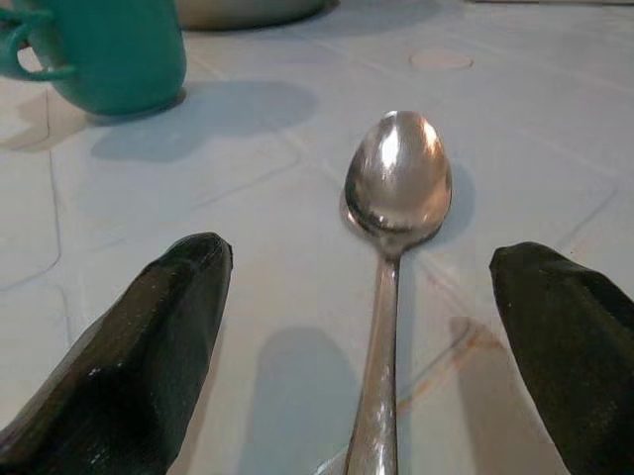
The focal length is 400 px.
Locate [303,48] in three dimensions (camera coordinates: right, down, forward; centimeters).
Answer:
(-1.3, -15.0, 33.3)

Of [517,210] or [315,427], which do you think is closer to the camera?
[315,427]

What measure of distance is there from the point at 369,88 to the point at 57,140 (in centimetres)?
18.4

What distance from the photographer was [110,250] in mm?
146

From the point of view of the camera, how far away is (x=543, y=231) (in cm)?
15.0

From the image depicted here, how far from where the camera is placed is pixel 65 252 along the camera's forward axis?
0.14 meters

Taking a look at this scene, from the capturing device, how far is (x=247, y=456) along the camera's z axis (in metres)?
0.09

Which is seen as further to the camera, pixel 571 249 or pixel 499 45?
pixel 499 45

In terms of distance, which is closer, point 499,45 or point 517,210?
point 517,210

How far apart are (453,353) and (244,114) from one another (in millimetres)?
177

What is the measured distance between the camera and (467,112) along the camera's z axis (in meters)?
0.23

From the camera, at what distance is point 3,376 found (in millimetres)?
108

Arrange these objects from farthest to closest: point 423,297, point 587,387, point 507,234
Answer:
point 507,234
point 423,297
point 587,387

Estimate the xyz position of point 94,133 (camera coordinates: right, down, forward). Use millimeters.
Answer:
(-122, -52, 217)

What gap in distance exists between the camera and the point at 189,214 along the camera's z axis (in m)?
0.16

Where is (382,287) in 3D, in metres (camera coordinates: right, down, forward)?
(0.021, 0.019, 0.130)

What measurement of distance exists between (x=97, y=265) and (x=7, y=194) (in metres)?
0.07

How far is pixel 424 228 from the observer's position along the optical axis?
144 millimetres

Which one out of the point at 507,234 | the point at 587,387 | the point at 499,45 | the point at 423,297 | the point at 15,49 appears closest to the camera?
the point at 587,387

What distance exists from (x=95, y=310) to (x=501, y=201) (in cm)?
15.5

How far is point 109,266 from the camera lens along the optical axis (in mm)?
140

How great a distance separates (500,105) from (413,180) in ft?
0.42

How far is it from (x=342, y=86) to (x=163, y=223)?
158 millimetres
